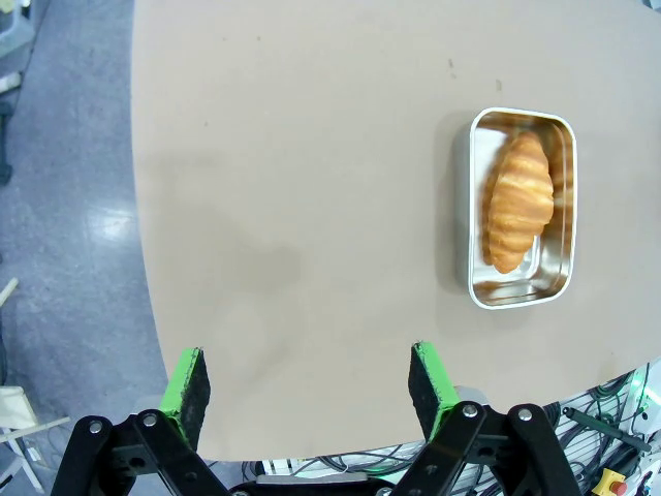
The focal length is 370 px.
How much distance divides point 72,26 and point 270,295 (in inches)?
55.67

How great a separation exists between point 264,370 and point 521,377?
0.31 meters

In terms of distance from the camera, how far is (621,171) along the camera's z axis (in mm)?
376

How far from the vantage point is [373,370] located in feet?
1.27

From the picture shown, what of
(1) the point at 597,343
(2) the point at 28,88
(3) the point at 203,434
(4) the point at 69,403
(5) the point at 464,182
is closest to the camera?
(5) the point at 464,182

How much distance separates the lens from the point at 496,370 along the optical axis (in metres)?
0.41

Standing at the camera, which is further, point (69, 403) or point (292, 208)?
point (69, 403)

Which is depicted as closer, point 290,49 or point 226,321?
point 290,49

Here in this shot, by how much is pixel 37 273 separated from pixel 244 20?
1385mm

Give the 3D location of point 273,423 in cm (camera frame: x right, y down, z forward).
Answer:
(-6.4, 19.1, 38.9)

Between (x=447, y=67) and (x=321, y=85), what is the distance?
130 mm

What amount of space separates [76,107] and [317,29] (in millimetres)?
1195

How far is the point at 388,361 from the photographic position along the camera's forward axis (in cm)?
38.8

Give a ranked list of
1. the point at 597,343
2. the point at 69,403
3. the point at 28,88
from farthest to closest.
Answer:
1. the point at 69,403
2. the point at 28,88
3. the point at 597,343

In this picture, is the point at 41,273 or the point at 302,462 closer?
the point at 302,462

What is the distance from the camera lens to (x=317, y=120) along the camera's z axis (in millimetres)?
334

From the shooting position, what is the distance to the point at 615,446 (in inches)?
21.85

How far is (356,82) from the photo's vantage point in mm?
330

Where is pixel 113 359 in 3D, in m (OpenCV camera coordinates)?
(-0.836, 0.411, 1.244)

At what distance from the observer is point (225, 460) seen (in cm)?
39.4

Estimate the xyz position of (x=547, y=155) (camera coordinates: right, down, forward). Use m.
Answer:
(0.237, -0.105, 0.352)

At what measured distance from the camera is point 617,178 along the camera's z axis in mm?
377

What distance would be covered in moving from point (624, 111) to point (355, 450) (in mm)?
556
